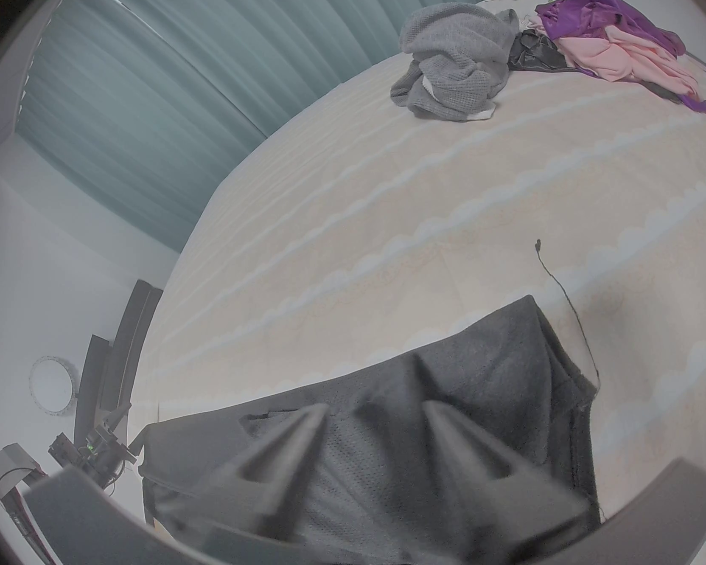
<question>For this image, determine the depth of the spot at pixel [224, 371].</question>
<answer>It's roughly 21.7 centimeters from the lens.</answer>
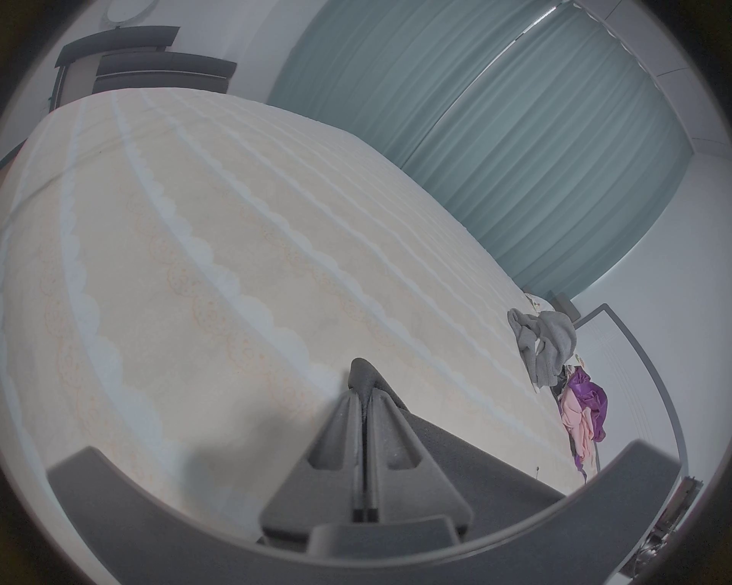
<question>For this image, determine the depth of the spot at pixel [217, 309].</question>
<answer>It's roughly 9.1 centimeters from the lens.</answer>
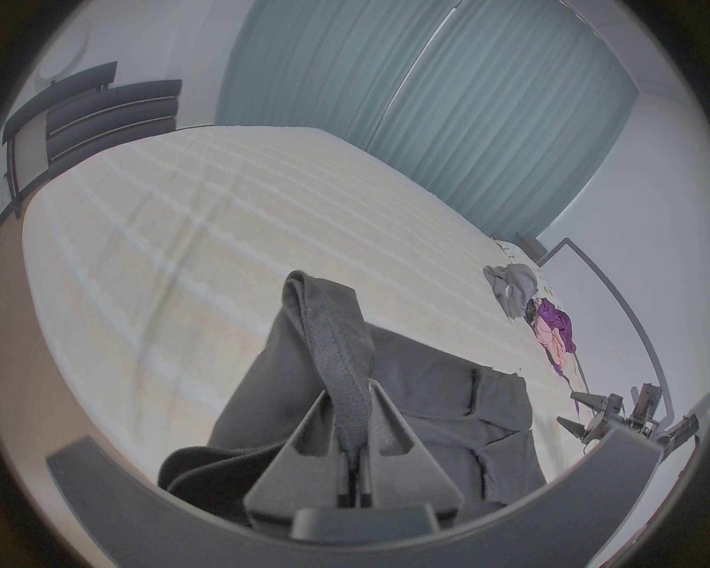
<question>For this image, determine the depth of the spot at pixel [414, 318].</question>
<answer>It's roughly 27.1 centimeters from the lens.</answer>
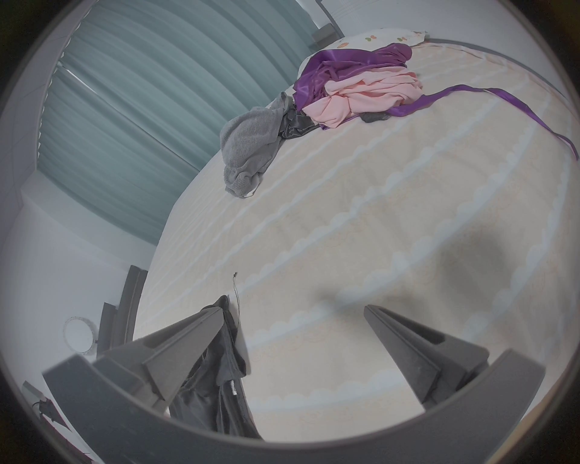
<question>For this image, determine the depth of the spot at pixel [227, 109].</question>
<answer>It's roughly 108.1 centimeters from the lens.</answer>
